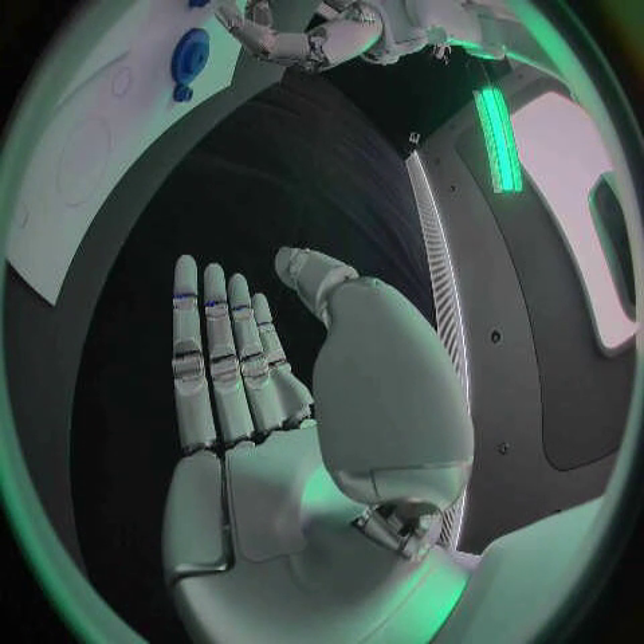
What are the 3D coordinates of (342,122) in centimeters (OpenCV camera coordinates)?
(24.6, -154.3, 134.5)

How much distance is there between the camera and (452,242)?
155.4 cm

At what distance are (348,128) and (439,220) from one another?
1311mm

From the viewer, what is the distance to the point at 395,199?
161.4 cm

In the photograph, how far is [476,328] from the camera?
125.8 cm

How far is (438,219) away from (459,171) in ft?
1.905

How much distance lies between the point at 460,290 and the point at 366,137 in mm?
1638

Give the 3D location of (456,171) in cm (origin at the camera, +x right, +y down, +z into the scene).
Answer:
(165.1, -142.0, 147.3)

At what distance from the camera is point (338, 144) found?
1220 millimetres

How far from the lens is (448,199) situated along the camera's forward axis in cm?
159.7

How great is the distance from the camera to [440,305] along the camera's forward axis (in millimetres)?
1634

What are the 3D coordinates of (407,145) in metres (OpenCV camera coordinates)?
(1.313, -2.053, 1.975)

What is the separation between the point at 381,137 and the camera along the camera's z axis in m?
1.821

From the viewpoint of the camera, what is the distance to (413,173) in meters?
2.076

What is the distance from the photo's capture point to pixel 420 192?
1974 millimetres
